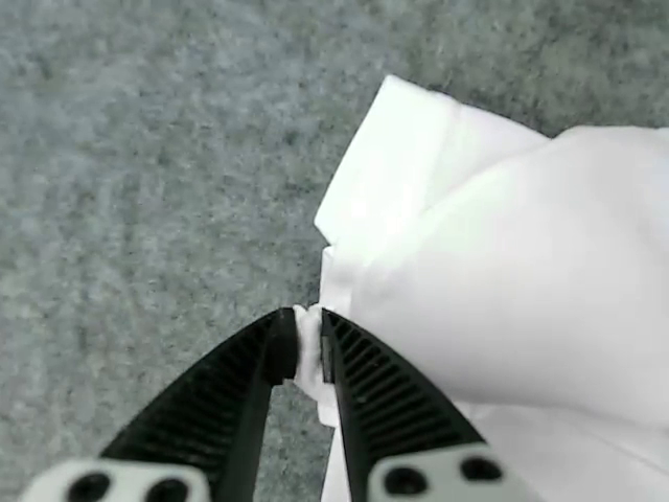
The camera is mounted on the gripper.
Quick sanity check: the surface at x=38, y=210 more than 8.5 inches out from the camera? No
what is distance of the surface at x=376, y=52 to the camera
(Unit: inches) Approximately 4.9 inches
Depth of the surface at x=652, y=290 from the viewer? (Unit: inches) Approximately 4.8 inches
